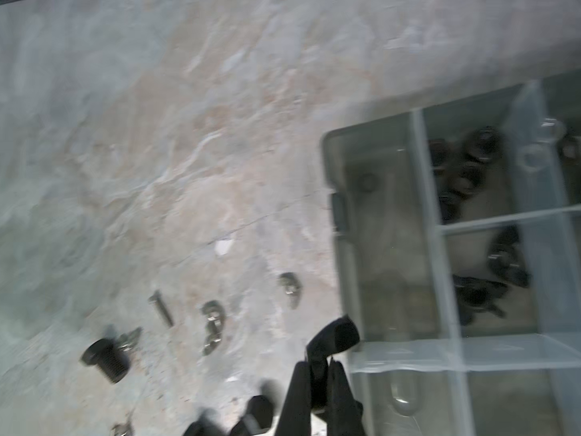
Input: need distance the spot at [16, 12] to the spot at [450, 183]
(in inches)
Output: 24 inches.
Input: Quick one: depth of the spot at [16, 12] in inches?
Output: 17 inches.
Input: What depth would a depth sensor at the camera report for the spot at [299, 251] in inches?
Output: 9 inches.
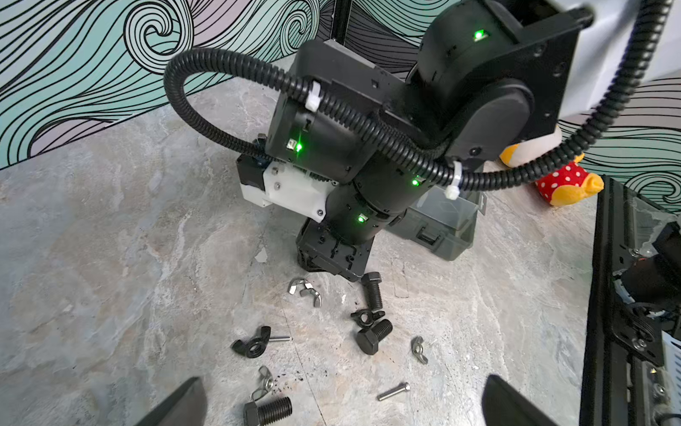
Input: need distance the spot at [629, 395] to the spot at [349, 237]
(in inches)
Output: 16 inches.
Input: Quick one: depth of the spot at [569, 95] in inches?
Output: 6 inches.
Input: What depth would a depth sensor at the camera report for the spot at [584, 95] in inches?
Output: 6 inches.
